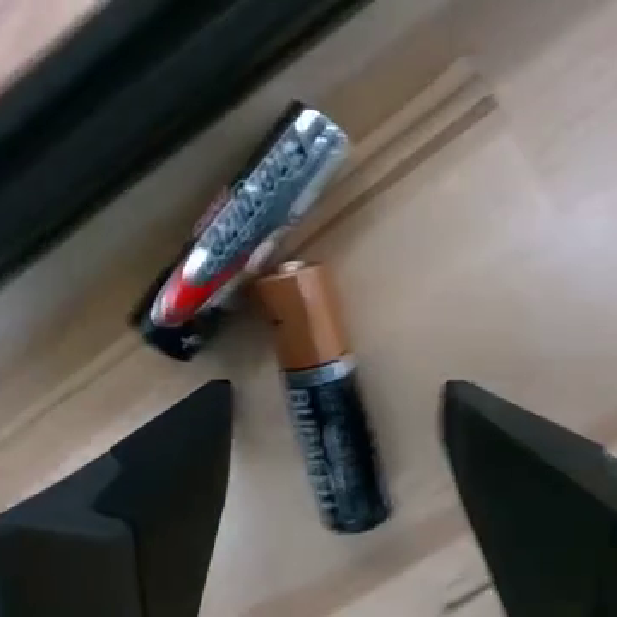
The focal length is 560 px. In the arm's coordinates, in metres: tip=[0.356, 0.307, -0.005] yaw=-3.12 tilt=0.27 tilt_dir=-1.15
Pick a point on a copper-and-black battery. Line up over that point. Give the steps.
Copper-and-black battery: pixel (319, 412)
Spot straight below the gripper: (348, 409)
Error right in the image ≈ -0.005 m
Error up in the image ≈ 0.004 m
Image right, in the arm's axes = (cos(yaw), sin(yaw)) = (cos(-3.12), sin(-3.12)) = (-1.000, -0.022)
Image up, in the arm's axes = (-sin(yaw), cos(yaw)) = (0.022, -1.000)
Move = error right × image right + error up × image up = -0.005 × (-1.000, -0.022) + 0.004 × (0.022, -1.000) = (0.005, -0.004) m
Target = tip + move = (0.356, 0.307) + (0.005, -0.004) = (0.361, 0.303) m
Length of the move = √(0.005² + (-0.004)²) = 0.006 m
Lined up to begin with (within 0.02 m)? 0.006 < 0.02, so yes
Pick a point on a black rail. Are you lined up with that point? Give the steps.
Black rail: pixel (2, 172)
Spot straight below the gripper: (348, 409)
Error right in the image ≈ -0.059 m
Error up in the image ≈ 0.045 m
Image right, in the arm's axes = (cos(yaw), sin(yaw)) = (cos(-3.12), sin(-3.12)) = (-1.000, -0.022)
Image up, in the arm's axes = (-sin(yaw), cos(yaw)) = (0.022, -1.000)
Move = error right × image right + error up × image up = -0.059 × (-1.000, -0.022) + 0.045 × (0.022, -1.000) = (0.060, -0.044) m
Target = tip + move = (0.356, 0.307) + (0.060, -0.044) = (0.416, 0.263) m
Length of the move = √(0.060² + (-0.044)²) = 0.074 m
Lined up (within 0.02 m)? 0.074 ≥ 0.02, so no
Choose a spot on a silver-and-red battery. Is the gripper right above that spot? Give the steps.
Silver-and-red battery: pixel (242, 223)
Spot straight below the gripper: (348, 409)
Error right in the image ≈ -0.016 m
Error up in the image ≈ 0.035 m
Image right, in the arm's axes = (cos(yaw), sin(yaw)) = (cos(-3.12), sin(-3.12)) = (-1.000, -0.022)
Image up, in the arm's axes = (-sin(yaw), cos(yaw)) = (0.022, -1.000)
Move = error right × image right + error up × image up = -0.016 × (-1.000, -0.022) + 0.035 × (0.022, -1.000) = (0.017, -0.035) m
Target = tip + move = (0.356, 0.307) + (0.017, -0.035) = (0.373, 0.272) m
Length of the move = √(0.017² + (-0.035)²) = 0.039 m
Lined up (within 0.02 m)? 0.039 ≥ 0.02, so no
